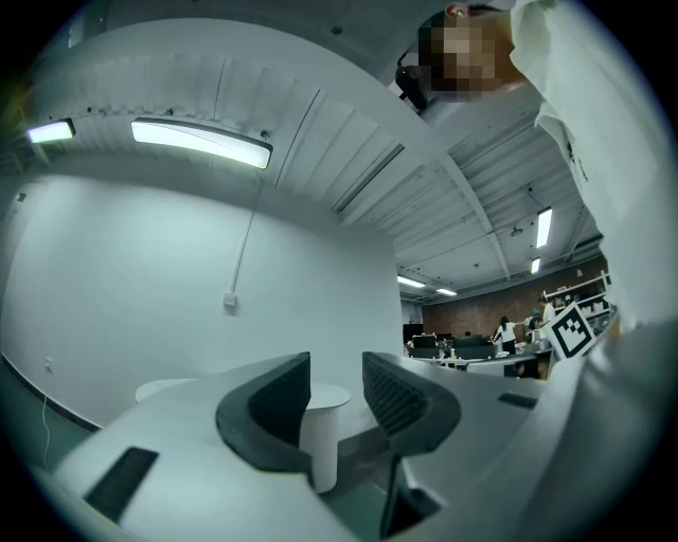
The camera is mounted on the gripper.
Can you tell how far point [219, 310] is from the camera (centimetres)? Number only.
103.8
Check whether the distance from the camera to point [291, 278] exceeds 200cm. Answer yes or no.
no
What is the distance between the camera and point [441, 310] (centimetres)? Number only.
519.6
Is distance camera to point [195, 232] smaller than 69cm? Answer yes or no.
no
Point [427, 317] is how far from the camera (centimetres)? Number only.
544.4
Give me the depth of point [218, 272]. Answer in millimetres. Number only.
1113
